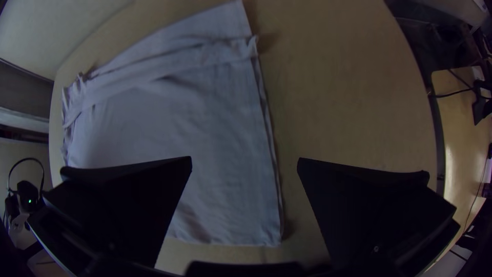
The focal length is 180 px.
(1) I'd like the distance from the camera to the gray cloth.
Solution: 0.260 m
